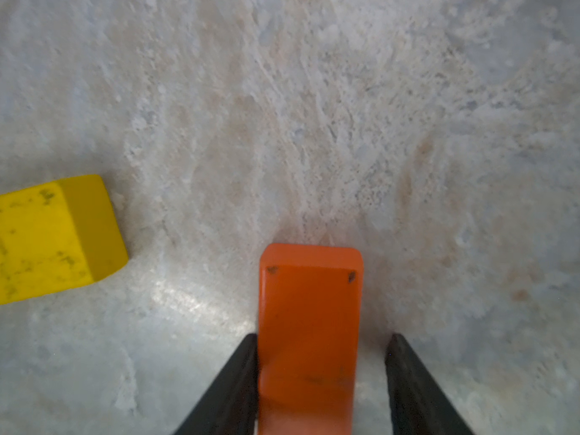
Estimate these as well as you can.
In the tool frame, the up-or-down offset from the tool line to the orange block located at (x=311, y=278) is 0.033 m up.
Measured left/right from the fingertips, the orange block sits 0.004 m to the left.
